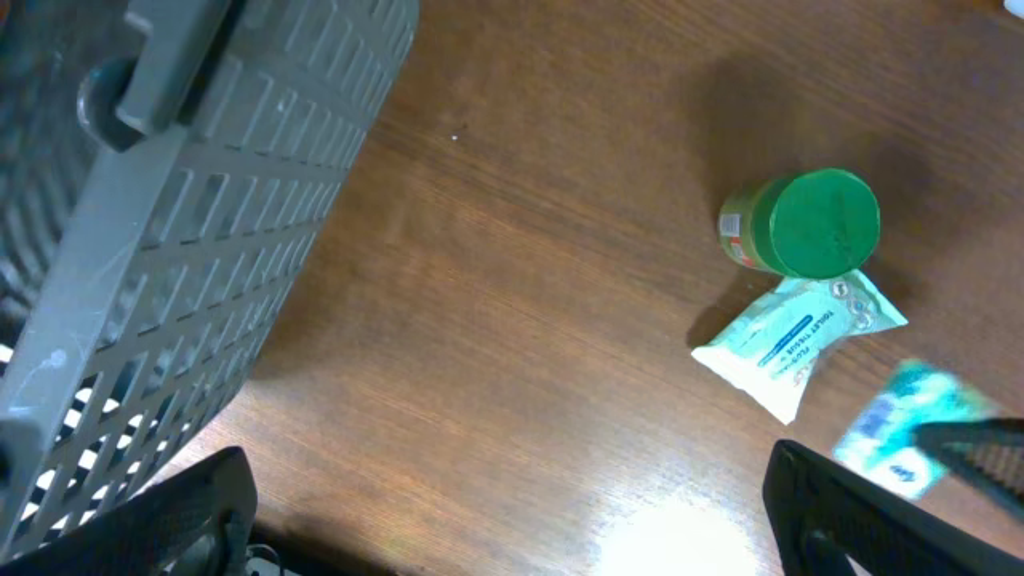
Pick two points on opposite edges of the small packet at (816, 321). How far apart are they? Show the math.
Physical size ~ 11.5 cm
Endpoints: (740, 388), (867, 278)
Apparent size = sqrt((867 - 740)**2 + (388 - 278)**2) = 168 px
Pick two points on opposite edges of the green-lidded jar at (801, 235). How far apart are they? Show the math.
Physical size ~ 6.0 cm
Endpoints: (789, 178), (811, 277)
Apparent size = sqrt((811 - 789)**2 + (277 - 178)**2) = 101 px
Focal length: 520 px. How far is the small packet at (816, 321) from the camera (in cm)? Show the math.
Distance = focal length * physical size / apparent size = 520 * 11.5 / 168 = 35.6 cm
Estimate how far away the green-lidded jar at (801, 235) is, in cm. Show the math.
Distance = focal length * physical size / apparent size = 520 * 6.0 / 101 = 30.9 cm
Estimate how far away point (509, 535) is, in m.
0.420
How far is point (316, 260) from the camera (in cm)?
39.6
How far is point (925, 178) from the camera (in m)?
0.380
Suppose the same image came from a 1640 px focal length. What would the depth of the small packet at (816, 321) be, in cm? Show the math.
Distance = focal length * physical size / apparent size = 1640 * 11.5 / 168 = 112.3 cm
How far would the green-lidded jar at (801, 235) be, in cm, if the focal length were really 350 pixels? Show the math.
Distance = focal length * physical size / apparent size = 350 * 6.0 / 101 = 20.8 cm
